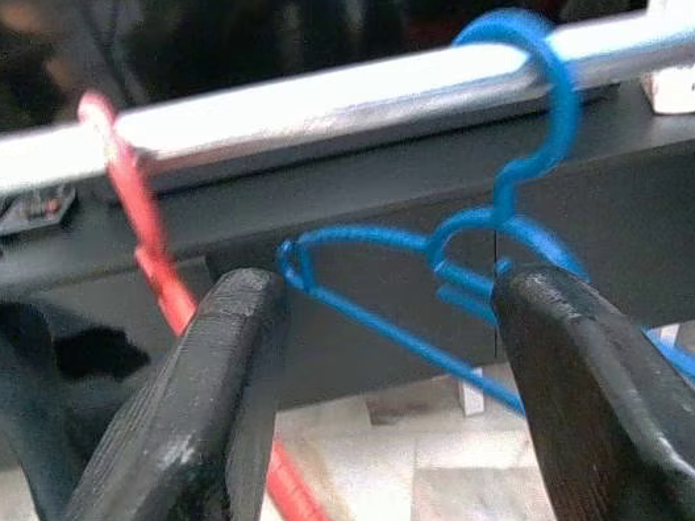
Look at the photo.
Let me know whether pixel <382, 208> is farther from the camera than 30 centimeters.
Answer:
yep
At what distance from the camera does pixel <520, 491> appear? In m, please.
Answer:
0.896 meters
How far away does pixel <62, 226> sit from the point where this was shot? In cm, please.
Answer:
79.4 centimeters
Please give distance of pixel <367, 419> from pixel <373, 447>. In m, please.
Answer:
0.067 meters
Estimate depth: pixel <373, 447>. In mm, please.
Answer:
1019 millimeters
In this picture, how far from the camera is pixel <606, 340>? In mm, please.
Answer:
67 millimeters
